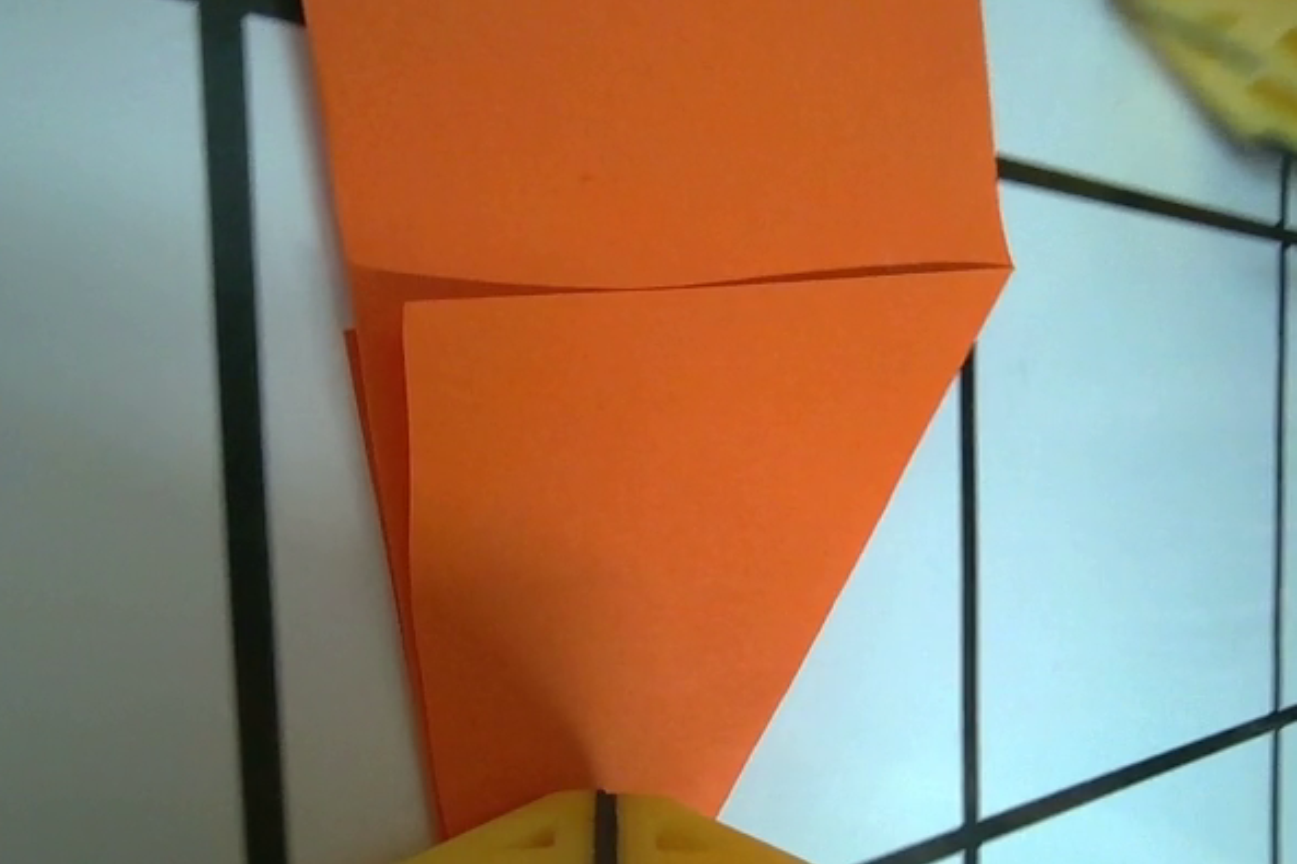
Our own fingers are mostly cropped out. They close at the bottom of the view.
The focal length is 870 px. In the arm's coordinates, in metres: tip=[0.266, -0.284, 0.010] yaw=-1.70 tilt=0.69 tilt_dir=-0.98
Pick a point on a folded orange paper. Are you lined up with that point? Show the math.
Folded orange paper: pixel (663, 541)
Spot straight below the gripper: (590, 828)
Gap right in the picture: about 0.008 m
Gap up in the picture: about 0.031 m
Picture right, in the arm's axes = (cos(yaw), sin(yaw)) = (cos(-1.70), sin(-1.70)) = (-0.129, -0.992)
Picture up, in the arm's axes = (-sin(yaw), cos(yaw)) = (0.992, -0.129)
Move = gap right * picture right + gap up * picture up = 0.008 * (-0.129, -0.992) + 0.031 * (0.992, -0.129) = (0.030, -0.012) m
Target = tip + move = (0.266, -0.284) + (0.030, -0.012) = (0.296, -0.296) m
Distance to move = sqrt(0.030^2 + (-0.012)^2) = 0.032 m
Lined up (within 0.02 m)? 0.032 >= 0.02, so no
